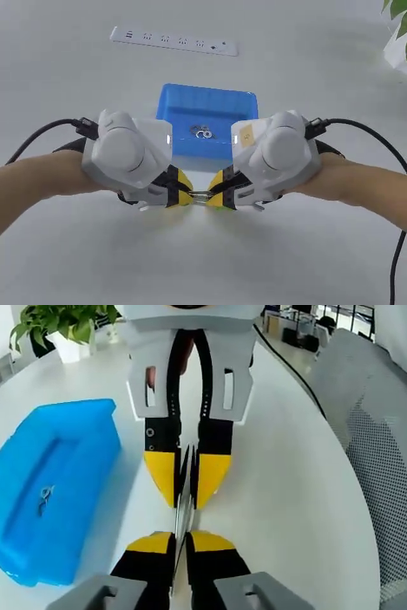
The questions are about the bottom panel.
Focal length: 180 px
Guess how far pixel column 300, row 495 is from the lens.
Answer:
15.0 cm.
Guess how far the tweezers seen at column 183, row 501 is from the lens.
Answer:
14.3 cm.
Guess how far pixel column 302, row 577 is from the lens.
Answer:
10.1 cm.
